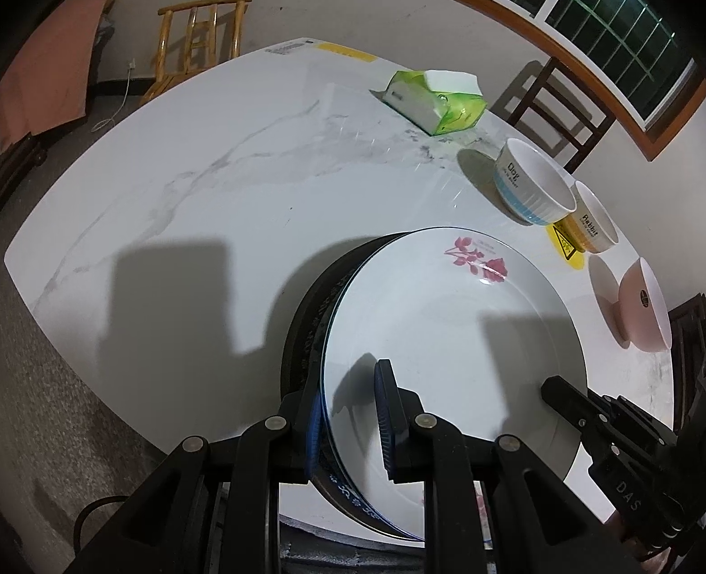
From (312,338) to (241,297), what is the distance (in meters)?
0.061

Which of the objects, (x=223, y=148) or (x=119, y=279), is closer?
(x=119, y=279)

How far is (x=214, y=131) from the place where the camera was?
22.7 centimetres

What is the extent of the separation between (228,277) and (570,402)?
9.03 inches

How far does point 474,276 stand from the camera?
0.535 ft

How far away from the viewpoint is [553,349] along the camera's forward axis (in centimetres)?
14.9

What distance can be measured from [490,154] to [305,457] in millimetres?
433

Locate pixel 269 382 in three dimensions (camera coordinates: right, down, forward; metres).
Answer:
(-0.048, 0.054, 0.146)

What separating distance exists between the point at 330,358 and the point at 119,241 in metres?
0.188

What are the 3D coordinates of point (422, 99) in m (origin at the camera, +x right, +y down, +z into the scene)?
(0.087, -0.239, 0.286)

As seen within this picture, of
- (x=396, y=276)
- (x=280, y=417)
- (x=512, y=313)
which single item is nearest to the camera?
(x=280, y=417)

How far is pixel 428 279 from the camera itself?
0.154 m

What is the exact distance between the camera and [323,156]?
240 millimetres

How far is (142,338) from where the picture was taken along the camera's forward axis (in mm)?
134

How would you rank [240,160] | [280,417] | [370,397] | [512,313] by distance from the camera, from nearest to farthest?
[280,417]
[370,397]
[512,313]
[240,160]

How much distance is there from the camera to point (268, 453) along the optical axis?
0.062 m

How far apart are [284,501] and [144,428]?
0.092m

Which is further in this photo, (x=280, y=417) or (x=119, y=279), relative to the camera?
(x=119, y=279)

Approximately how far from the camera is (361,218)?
0.709 ft

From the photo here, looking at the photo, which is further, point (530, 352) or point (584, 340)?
point (584, 340)

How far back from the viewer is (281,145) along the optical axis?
23.5 centimetres

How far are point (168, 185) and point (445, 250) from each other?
0.728ft

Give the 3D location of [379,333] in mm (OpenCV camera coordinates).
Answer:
(13, 23, 135)
